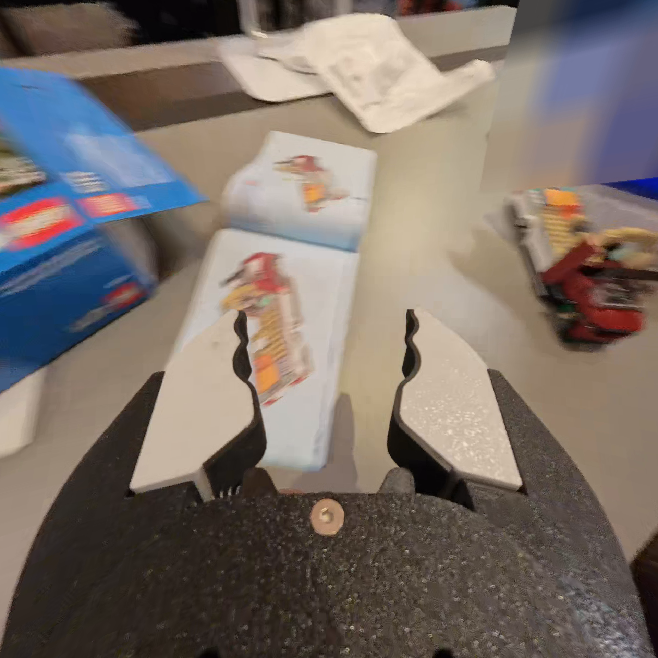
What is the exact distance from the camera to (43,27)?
1.928 meters

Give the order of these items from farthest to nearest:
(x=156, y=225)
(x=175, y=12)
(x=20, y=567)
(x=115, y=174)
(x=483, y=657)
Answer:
(x=175, y=12) → (x=156, y=225) → (x=115, y=174) → (x=20, y=567) → (x=483, y=657)

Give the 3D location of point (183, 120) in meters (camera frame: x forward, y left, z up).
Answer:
(0.336, 0.178, 0.254)

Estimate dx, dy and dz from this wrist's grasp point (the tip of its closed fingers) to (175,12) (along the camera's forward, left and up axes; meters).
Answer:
(1.048, 0.660, 1.359)

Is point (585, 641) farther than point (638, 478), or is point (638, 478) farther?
point (638, 478)

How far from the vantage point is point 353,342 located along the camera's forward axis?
0.773 feet

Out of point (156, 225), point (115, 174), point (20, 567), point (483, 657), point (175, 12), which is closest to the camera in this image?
point (483, 657)

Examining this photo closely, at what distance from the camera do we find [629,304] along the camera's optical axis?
22.8cm

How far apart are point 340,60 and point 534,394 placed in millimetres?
477

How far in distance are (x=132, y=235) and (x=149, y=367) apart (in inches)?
4.08

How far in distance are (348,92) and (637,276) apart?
387mm

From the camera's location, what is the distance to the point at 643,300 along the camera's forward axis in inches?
11.32

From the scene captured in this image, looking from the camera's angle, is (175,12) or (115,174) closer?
(115,174)

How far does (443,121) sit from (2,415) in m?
0.561

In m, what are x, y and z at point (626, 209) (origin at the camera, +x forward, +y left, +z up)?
(0.349, -0.376, 0.151)

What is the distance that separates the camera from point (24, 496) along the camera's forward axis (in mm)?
168

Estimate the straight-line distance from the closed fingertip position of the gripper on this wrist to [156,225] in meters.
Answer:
0.224

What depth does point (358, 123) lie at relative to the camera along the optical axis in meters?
0.370

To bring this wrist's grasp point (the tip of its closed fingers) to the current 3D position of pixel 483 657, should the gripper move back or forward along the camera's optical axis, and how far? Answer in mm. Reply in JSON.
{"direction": "back", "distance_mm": 108}

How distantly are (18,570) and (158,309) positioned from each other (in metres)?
0.172

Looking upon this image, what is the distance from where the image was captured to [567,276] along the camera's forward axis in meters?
0.256

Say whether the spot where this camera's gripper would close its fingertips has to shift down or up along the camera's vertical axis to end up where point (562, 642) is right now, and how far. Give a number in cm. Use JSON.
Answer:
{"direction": "down", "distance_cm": 5.2}

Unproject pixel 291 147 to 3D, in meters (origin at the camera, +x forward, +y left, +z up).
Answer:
(0.333, 0.045, 0.219)

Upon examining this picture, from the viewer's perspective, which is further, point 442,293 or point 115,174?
point 442,293

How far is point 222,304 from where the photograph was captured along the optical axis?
230 millimetres

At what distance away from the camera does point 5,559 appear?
15.5cm

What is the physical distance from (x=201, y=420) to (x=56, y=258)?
16.7cm
